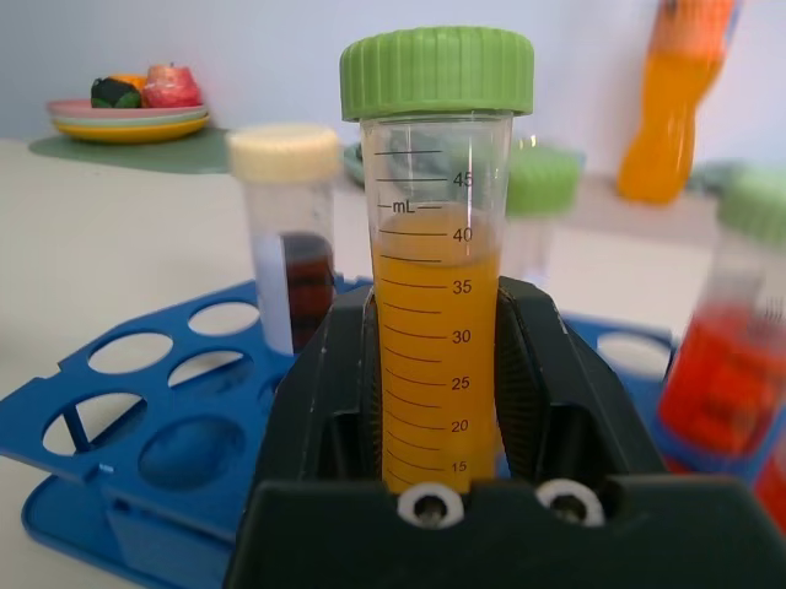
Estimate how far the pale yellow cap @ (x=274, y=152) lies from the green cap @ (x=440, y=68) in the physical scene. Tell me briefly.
Straight-line distance, the green cap @ (x=440, y=68) to the pale yellow cap @ (x=274, y=152): 78 millimeters.
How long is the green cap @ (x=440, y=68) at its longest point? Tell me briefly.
The estimate for the length of the green cap @ (x=440, y=68) is 32 millimeters.
